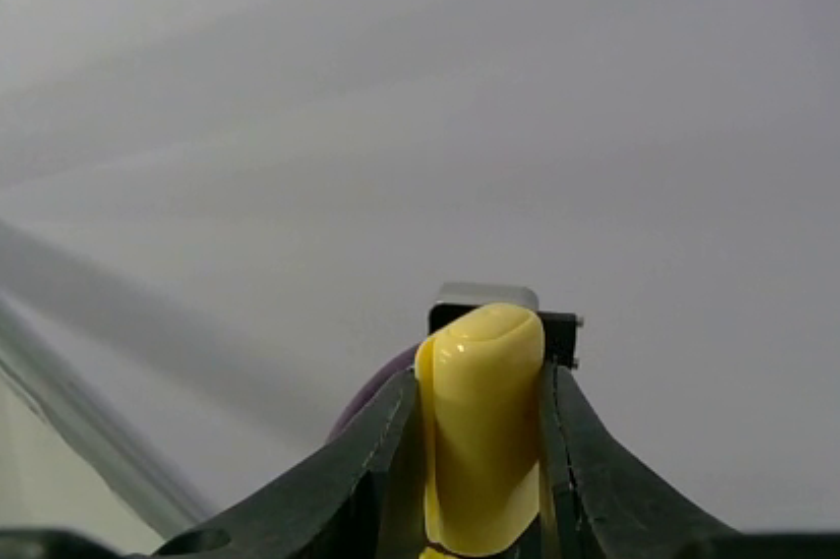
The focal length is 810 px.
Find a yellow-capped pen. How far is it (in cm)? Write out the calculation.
Pixel: (478, 366)
Edges: (480, 307), (480, 555)
Apparent size = 555 - 307 = 248 px
Real size ~ 4.2 cm
Distance = focal length * real size / apparent size = 810 * 4.2 / 248 = 13.7 cm
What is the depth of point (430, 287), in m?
0.69
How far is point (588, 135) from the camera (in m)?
0.63
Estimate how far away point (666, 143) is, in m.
0.62
